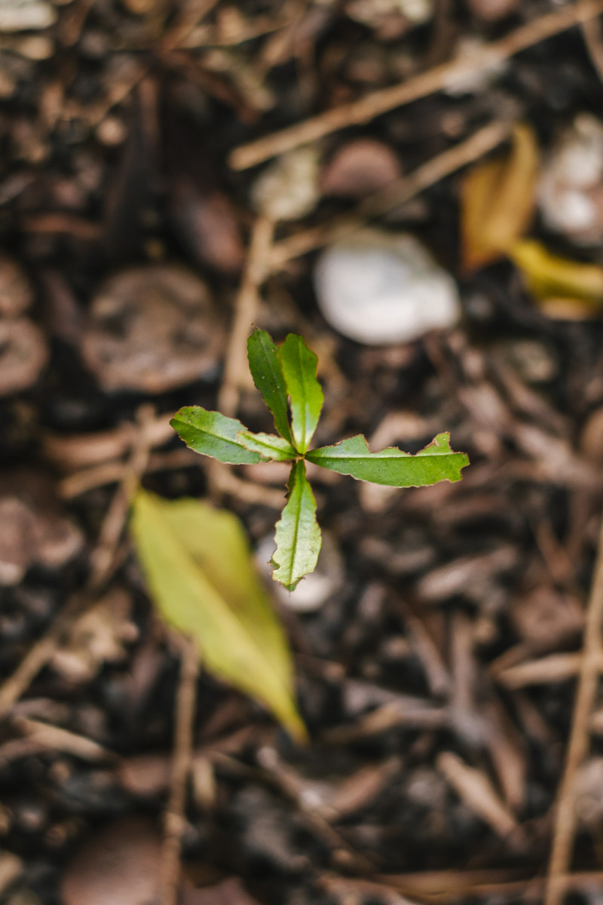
> How much distance separates the camera from the white stone @ (x=384, y=289)? Use a full sentence.
The depth of the white stone @ (x=384, y=289) is 6.7 inches.
> What's the z-distance of the dry straw stem @ (x=391, y=194) from the camera? Use a full sentence.
From where the picture was taken, the dry straw stem @ (x=391, y=194) is about 7.1 inches away.
> How far off is the green leaf @ (x=216, y=597) from whoever took this picture? Use a full sentence.
The camera sees the green leaf @ (x=216, y=597) at a depth of 6.5 inches.
